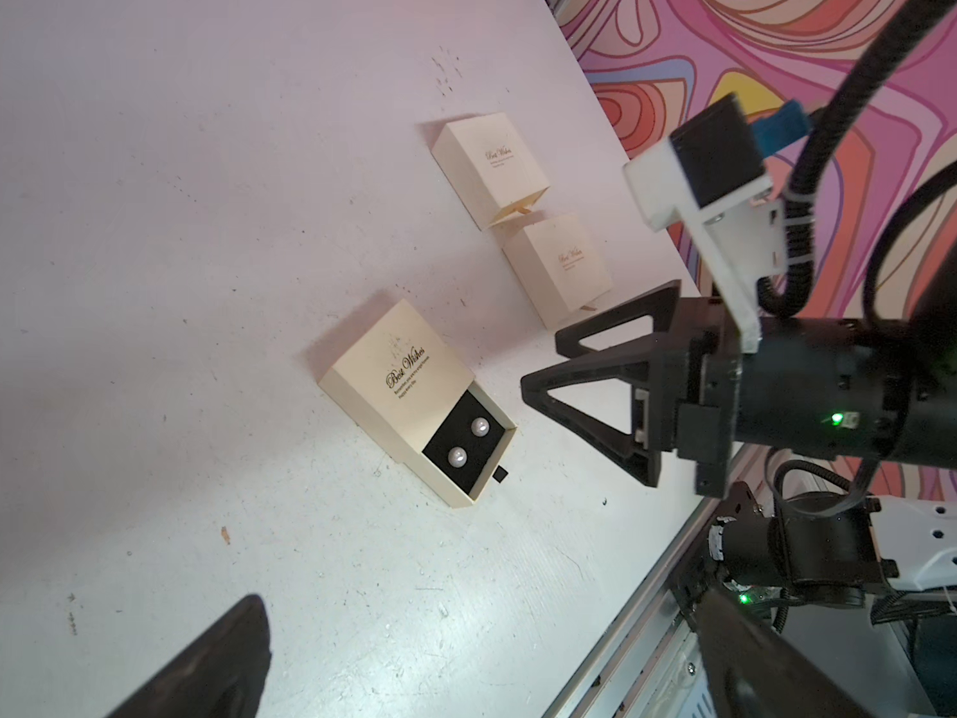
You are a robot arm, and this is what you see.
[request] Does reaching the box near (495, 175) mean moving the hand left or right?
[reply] right
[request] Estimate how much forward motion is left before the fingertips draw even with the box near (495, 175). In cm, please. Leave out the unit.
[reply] 39.1
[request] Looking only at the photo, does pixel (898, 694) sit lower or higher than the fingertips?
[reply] lower
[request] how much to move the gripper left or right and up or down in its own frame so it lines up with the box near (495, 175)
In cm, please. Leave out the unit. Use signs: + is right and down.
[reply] 1.7, -6.1
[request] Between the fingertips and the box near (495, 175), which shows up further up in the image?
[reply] the box near (495, 175)
